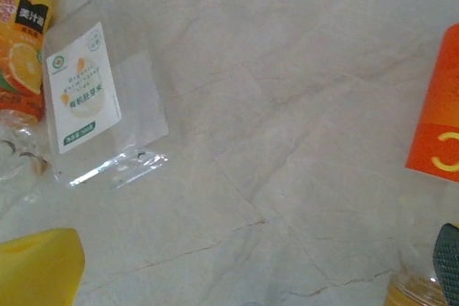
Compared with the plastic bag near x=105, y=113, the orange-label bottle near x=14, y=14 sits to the left in the photo.
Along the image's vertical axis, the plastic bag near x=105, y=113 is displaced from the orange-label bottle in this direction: down.
